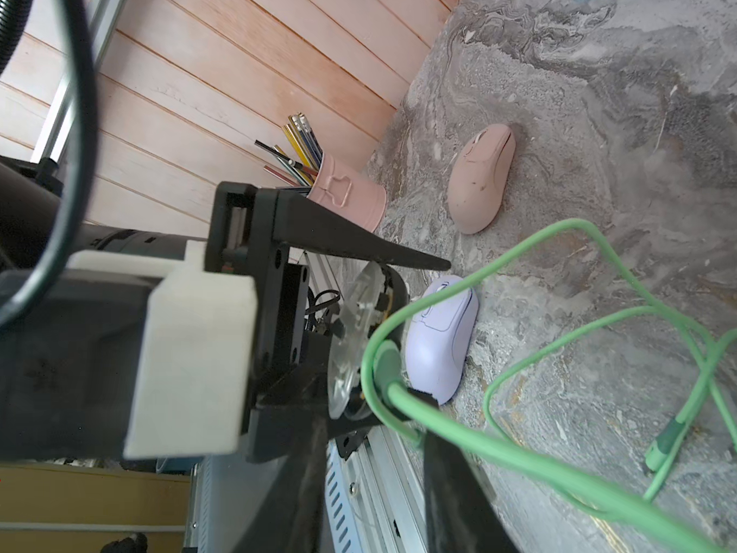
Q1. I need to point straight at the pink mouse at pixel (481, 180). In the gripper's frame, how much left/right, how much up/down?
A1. right: 0.097m, down: 0.029m

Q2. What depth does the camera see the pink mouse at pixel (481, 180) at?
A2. 0.348m

